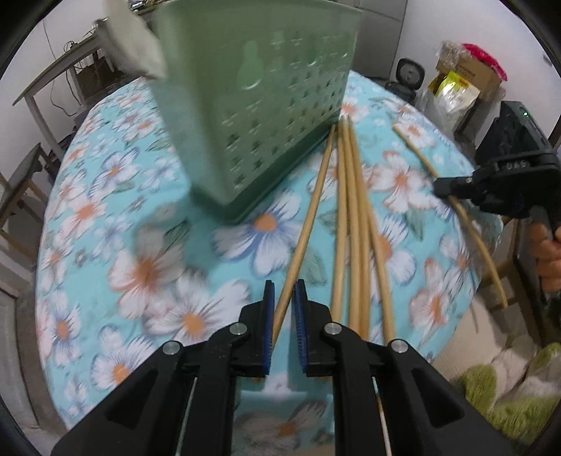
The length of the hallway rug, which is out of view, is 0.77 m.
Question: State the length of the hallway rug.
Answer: The hallway rug is 0.77 m long.

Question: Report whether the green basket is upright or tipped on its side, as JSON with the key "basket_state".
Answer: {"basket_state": "upright"}

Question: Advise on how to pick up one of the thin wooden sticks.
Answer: Grip a single stick gently near its middle and lift it slowly so that it doesn't snap or drag the others along.

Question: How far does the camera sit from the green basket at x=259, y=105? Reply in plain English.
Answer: The camera is 10.6cm from the green basket at x=259, y=105.

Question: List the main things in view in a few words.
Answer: Basket, thin sticks, floral tablecloth, black grippers, stool

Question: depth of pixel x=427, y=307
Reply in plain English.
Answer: That's 12.7cm.

